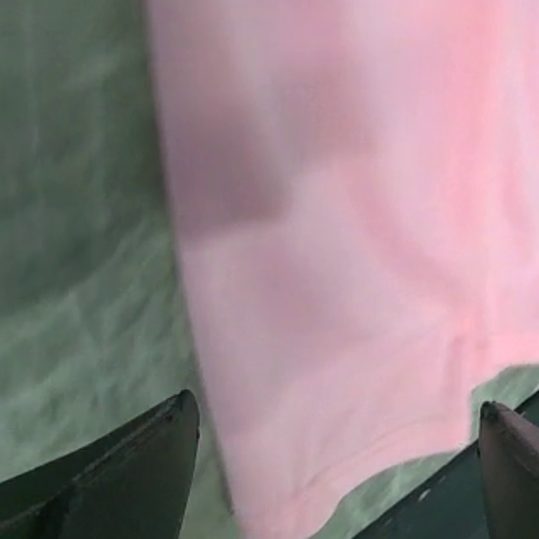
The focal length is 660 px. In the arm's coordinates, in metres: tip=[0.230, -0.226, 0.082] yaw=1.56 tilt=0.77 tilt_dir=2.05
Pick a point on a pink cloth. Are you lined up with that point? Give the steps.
Pink cloth: pixel (392, 103)
Spot straight below the gripper: (178, 290)
Error right in the picture ≈ 0.085 m
Error up in the picture ≈ 0.045 m
Picture right, in the arm's axes = (cos(yaw), sin(yaw)) = (cos(1.56), sin(1.56)) = (0.011, 1.000)
Picture up, in the arm's axes = (-sin(yaw), cos(yaw)) = (-1.000, 0.011)
Move = error right × picture right + error up × picture up = 0.085 × (0.011, 1.000) + 0.045 × (-1.000, 0.011) = (-0.044, 0.085) m
New position = tip + move = (0.230, -0.226) + (-0.044, 0.085) = (0.186, -0.141) m
Distance to move = √((-0.044)² + 0.085²) = 0.096 m
Lined up (within 0.02 m)? 0.096 ≥ 0.02, so no
